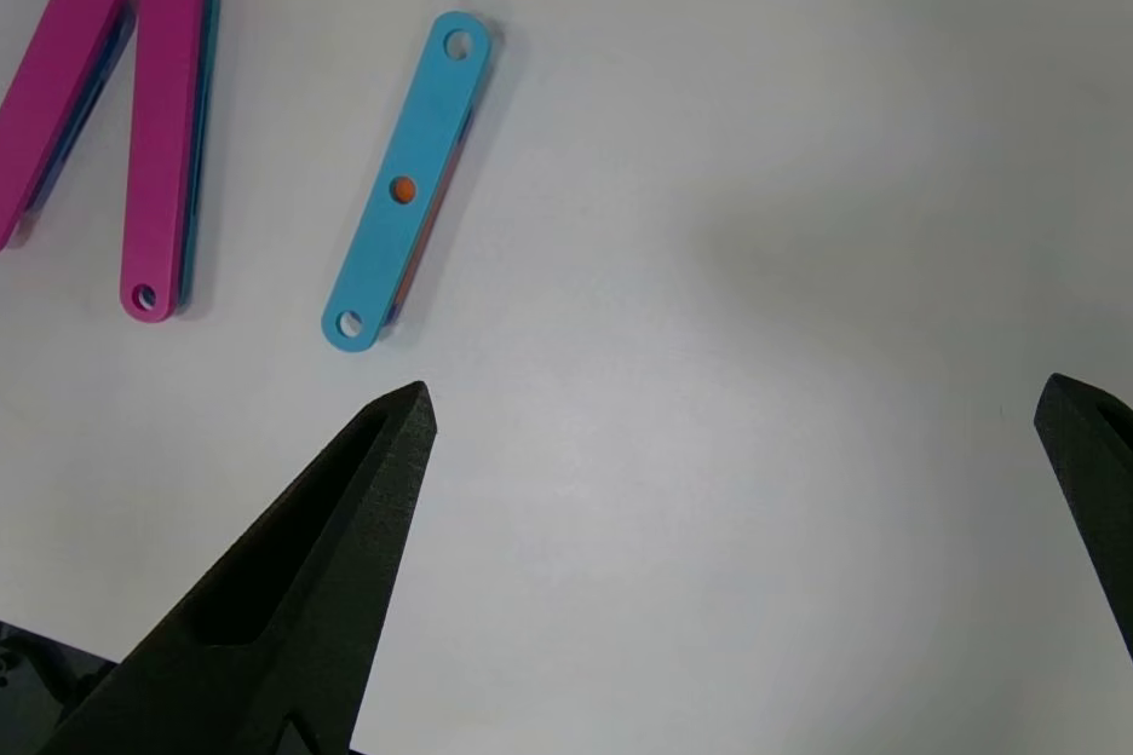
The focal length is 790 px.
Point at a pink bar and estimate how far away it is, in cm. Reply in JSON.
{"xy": [47, 113], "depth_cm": 27.2}
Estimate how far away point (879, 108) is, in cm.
25.8
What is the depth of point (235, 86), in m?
0.276
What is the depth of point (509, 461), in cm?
29.4
